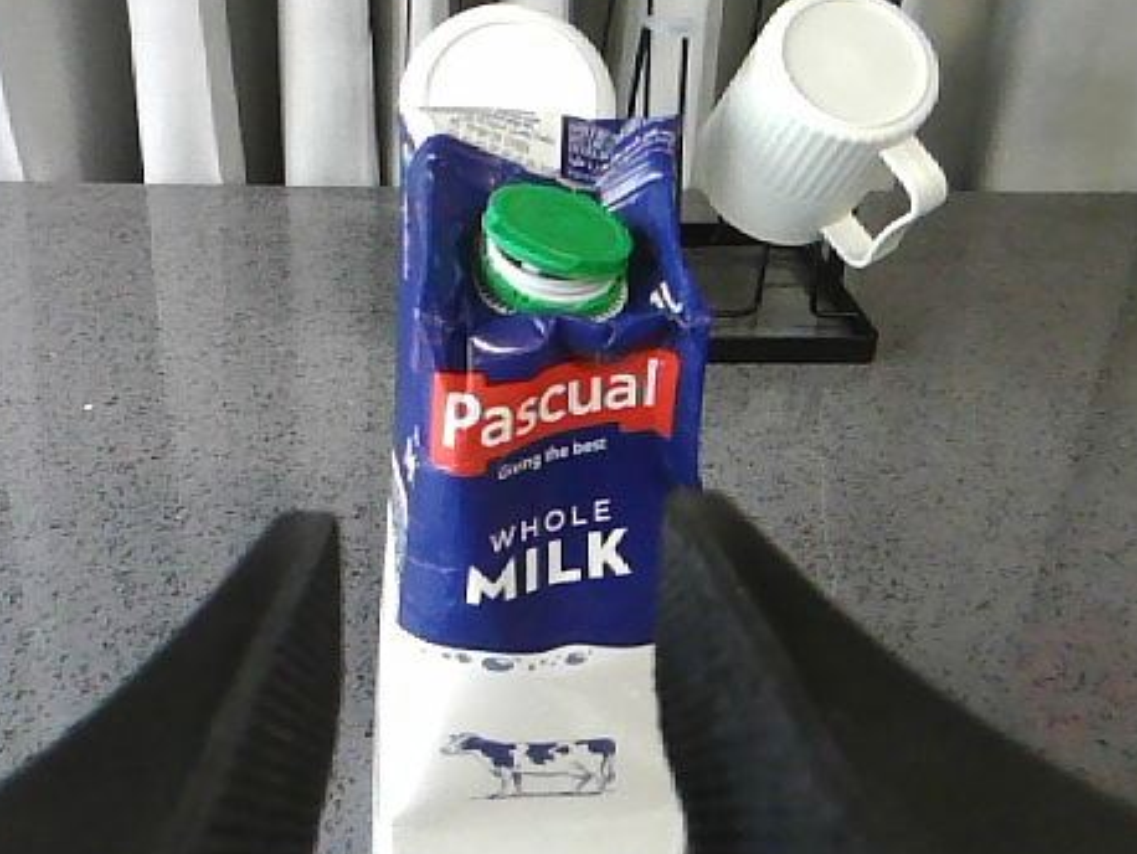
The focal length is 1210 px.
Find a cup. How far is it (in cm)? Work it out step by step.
Pixel: (830, 95)
Endpoints: (775, 242), (911, 20)
Size in the image = √((911 − 775)² + (242 − 20)²) = 260 px
Physical size ≈ 11.5 cm
Depth = focal length × physical size ÷ size in the image = 1210 × 11.5 ÷ 260 = 53.5 cm
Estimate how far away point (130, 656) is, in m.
0.388
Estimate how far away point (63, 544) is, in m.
0.433
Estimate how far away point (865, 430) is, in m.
0.525
